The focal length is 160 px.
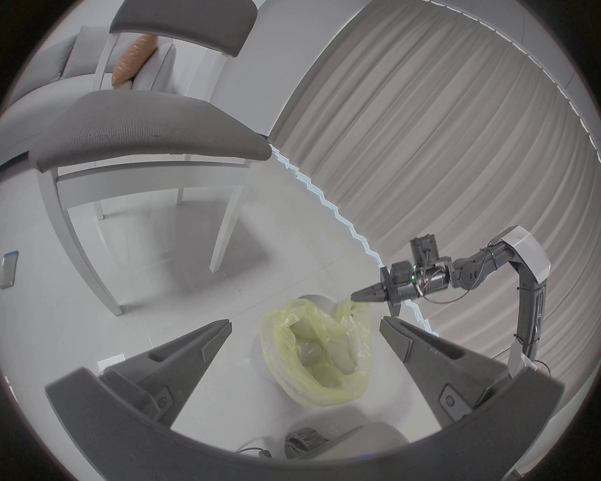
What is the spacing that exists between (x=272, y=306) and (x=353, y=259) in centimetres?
75.1

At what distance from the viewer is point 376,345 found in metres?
0.69

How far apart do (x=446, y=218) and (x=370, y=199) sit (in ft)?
2.13

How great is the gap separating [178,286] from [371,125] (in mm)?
1736

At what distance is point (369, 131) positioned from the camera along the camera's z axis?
1.22 meters

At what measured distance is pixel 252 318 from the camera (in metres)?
0.49

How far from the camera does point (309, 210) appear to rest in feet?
4.11

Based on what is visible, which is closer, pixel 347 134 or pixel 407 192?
pixel 407 192

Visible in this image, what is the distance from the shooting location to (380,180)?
1232 mm

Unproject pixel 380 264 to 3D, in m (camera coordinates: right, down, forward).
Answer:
(0.701, 0.204, 1.338)

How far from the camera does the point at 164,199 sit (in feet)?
1.85

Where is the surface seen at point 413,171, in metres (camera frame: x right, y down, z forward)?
(0.871, -0.541, 1.038)

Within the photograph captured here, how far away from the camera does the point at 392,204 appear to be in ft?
3.95

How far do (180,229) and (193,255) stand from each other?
5.19 inches

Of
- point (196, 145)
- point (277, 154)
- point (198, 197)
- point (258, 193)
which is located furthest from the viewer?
point (277, 154)

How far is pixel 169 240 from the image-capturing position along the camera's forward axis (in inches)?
18.94

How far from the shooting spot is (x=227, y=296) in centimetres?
48.9

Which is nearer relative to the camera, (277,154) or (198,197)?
(198,197)

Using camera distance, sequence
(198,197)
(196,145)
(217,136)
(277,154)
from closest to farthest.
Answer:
(196,145)
(217,136)
(198,197)
(277,154)

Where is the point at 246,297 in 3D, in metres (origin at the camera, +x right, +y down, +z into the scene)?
(-0.186, 0.192, 0.525)

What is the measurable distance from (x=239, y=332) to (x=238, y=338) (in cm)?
1.9

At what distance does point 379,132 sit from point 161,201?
1570 millimetres

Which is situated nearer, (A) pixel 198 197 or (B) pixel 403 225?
(A) pixel 198 197
